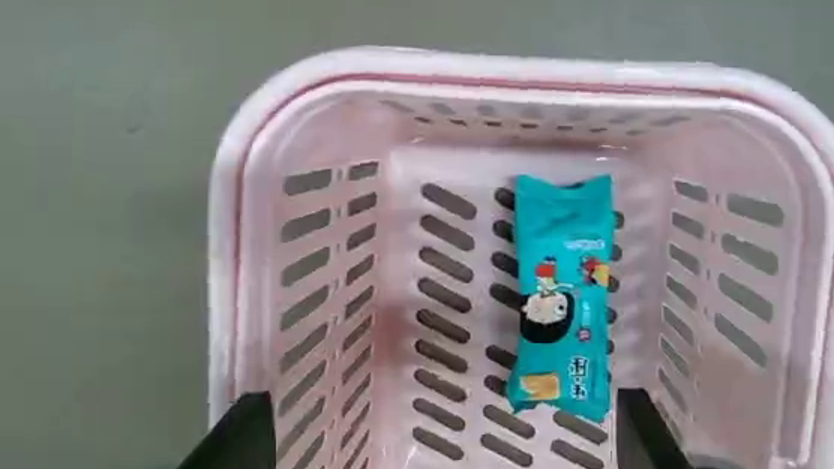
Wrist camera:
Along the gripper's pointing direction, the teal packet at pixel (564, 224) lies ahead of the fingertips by 14.3 cm.
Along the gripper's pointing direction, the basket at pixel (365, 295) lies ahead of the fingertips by 14.6 cm.
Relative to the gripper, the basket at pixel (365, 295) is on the left.
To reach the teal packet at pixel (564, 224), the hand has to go right.
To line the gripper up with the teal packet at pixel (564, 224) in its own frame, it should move 5.0 cm to the right and 2.1 cm up.
